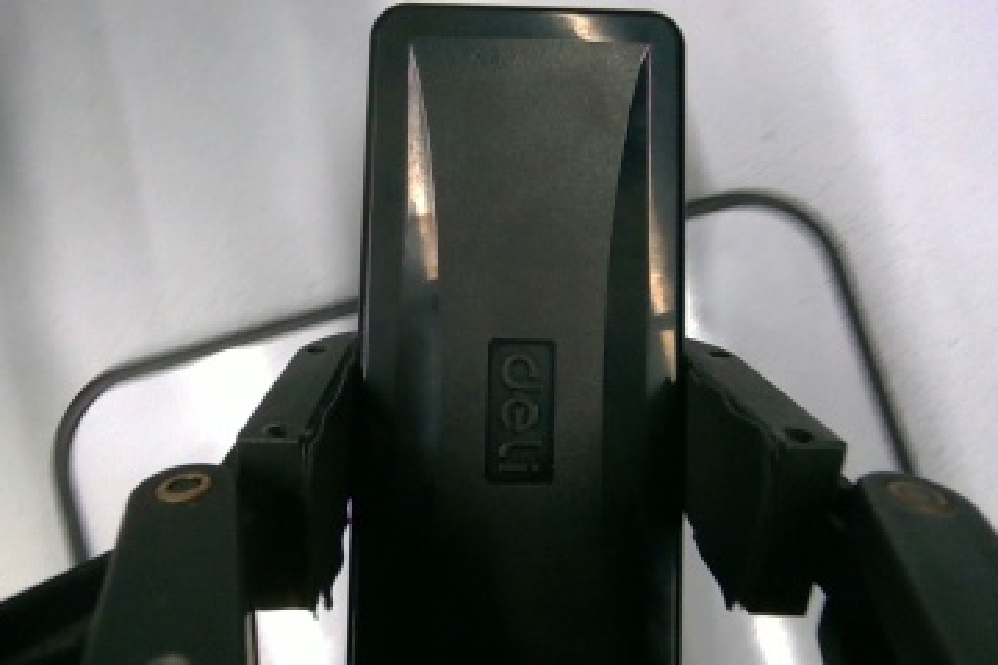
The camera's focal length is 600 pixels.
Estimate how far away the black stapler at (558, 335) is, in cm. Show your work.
Physical span ≈ 4.2 cm
Edges: (361, 335), (680, 335)
Span in pixels = 680 - 361 = 319 px
Depth = focal length * physical span / span in pixels = 600 * 4.2 / 319 = 7.9 cm
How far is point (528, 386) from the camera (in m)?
0.077
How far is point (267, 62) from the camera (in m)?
0.126
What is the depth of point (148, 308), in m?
0.122
